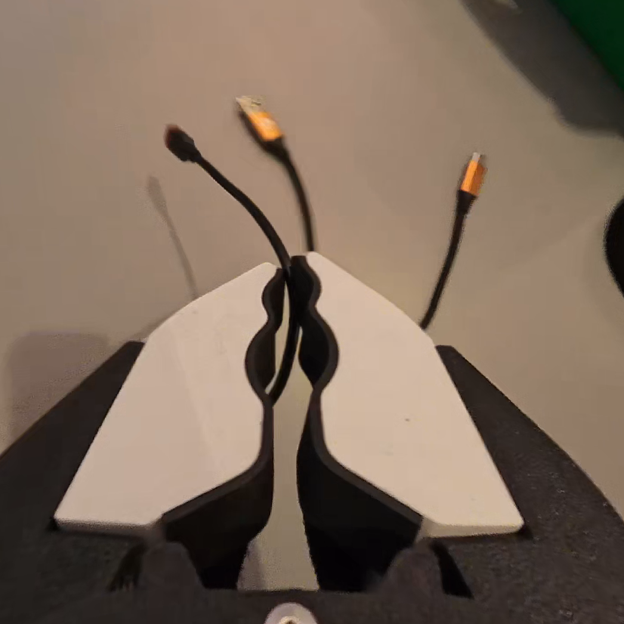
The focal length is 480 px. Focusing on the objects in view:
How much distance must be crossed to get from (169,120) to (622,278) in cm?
29.6

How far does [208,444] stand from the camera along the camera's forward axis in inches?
2.92

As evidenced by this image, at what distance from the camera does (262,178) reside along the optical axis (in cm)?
27.9

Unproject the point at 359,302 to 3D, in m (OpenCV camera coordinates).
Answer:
(0.010, -0.003, 0.109)

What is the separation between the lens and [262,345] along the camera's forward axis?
0.096 m

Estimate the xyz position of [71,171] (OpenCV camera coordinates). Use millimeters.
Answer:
(-134, -79, 260)

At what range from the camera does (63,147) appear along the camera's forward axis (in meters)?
0.260

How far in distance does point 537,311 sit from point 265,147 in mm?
196

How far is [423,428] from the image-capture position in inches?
3.10

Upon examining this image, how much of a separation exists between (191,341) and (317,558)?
21.8 cm

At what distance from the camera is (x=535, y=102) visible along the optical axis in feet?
1.039

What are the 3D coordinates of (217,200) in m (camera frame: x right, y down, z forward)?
(-0.055, -0.065, 0.274)

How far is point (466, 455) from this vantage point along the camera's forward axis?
0.246 feet

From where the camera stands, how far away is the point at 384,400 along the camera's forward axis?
0.084 meters

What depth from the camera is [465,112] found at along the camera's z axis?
0.307 meters
